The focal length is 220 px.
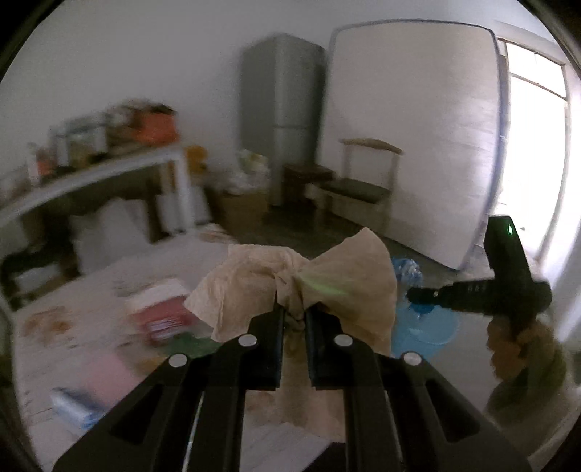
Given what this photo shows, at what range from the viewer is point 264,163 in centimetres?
178.9

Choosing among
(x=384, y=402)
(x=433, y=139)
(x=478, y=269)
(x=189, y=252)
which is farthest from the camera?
(x=478, y=269)

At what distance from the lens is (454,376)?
2.020ft

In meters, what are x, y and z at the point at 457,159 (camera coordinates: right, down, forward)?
(1.041, -0.529, 1.034)

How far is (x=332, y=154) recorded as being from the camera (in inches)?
68.95

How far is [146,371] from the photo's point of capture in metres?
0.242

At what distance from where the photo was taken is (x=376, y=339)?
0.356 feet

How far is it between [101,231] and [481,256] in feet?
9.157

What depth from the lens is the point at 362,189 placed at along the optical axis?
1298mm

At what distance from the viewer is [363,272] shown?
10.8 cm

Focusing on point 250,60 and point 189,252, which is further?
point 250,60

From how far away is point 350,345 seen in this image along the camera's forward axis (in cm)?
7.3

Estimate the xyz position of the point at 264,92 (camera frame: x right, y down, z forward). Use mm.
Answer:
(-220, -1285, 1574)

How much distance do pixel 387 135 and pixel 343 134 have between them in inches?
15.45

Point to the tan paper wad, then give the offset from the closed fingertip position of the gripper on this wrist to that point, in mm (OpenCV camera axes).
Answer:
[327, 287], offset (18, -14, -25)

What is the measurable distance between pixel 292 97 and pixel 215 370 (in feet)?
6.538

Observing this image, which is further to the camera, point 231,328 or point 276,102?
point 276,102

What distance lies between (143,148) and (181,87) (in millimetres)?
1337

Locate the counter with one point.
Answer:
[91,301]
